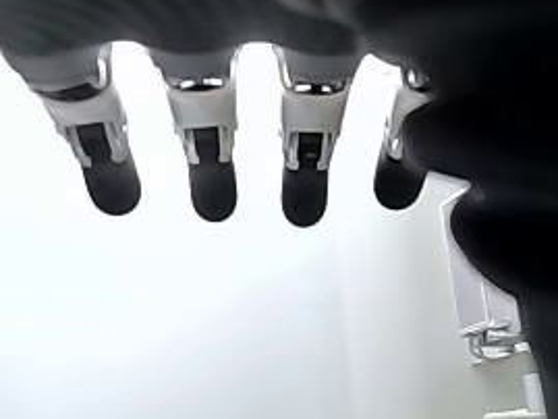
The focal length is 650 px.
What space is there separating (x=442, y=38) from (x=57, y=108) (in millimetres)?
85

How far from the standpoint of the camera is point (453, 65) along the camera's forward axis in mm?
71

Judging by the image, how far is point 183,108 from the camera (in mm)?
160

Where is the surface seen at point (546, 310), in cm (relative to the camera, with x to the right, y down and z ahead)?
(3.1, 1.2, 7.3)

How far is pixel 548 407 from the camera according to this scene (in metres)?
0.079

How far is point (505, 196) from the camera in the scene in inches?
2.85

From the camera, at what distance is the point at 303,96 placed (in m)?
0.148

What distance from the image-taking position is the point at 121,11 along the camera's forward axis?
9.3 cm

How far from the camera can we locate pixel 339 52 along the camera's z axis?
0.124 m

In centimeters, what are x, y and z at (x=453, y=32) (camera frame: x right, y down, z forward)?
(1.8, -1.8, 6.8)

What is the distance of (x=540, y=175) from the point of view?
65 mm

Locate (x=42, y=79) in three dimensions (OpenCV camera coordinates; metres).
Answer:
(-0.038, -0.021, 0.112)

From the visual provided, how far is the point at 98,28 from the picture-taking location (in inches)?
3.76
